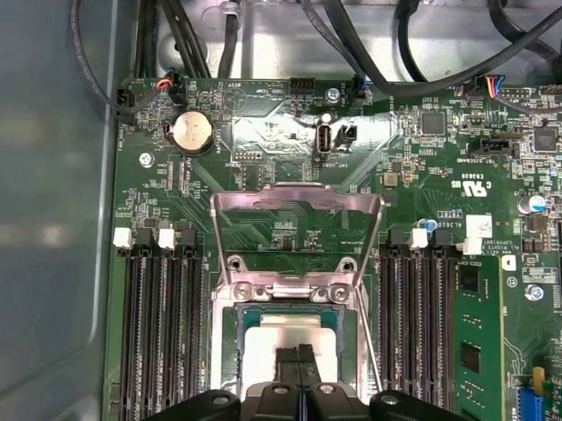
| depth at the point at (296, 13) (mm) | 207 |
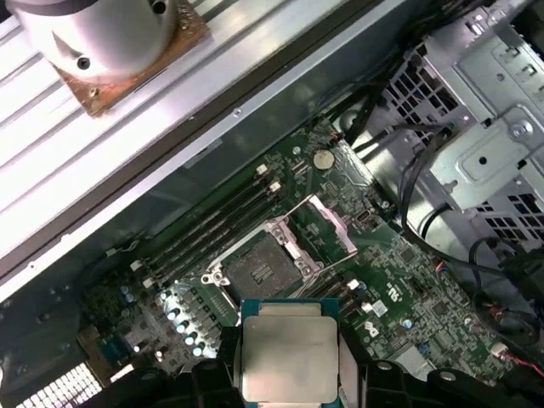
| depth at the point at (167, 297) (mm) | 319 |
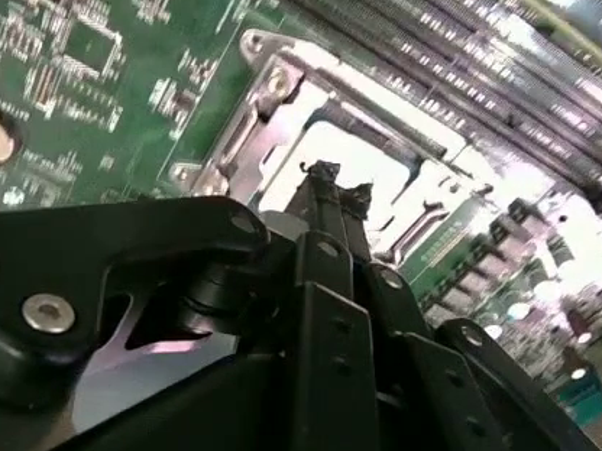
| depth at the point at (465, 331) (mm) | 121 |
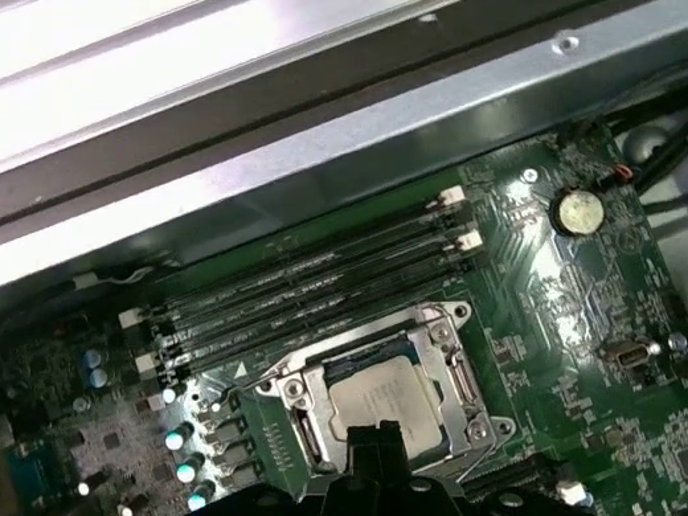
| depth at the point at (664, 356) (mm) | 237 |
